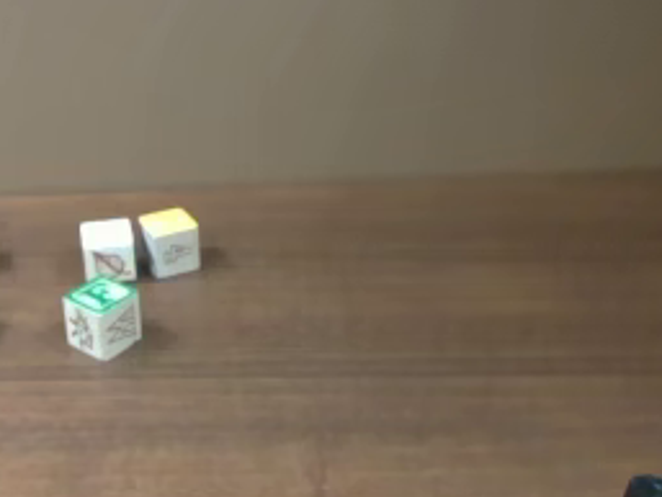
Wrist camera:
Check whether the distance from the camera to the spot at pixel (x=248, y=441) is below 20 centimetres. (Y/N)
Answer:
N.
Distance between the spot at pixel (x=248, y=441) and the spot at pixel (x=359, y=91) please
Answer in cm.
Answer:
31.6 centimetres.
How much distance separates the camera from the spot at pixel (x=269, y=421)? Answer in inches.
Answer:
15.7 inches.
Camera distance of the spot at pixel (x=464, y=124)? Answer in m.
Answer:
0.646 metres.
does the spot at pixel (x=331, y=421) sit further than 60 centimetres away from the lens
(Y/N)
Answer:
N.
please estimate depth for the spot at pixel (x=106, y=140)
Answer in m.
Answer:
0.604 metres.
